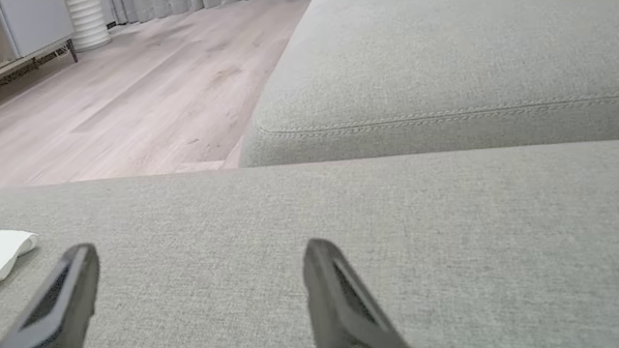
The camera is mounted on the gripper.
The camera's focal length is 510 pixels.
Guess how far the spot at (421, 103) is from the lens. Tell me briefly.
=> Looks like 54.4 cm.
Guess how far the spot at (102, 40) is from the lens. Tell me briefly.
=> Looks like 314.9 cm.
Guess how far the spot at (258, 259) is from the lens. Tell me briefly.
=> Looks like 26.3 cm.
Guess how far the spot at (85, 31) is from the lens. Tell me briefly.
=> Looks like 306.3 cm.
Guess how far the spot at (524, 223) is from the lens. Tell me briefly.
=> Looks like 27.0 cm.
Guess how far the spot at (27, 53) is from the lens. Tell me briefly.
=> Looks like 243.7 cm.
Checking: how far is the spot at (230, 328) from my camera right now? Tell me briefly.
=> It's about 21.8 cm away.
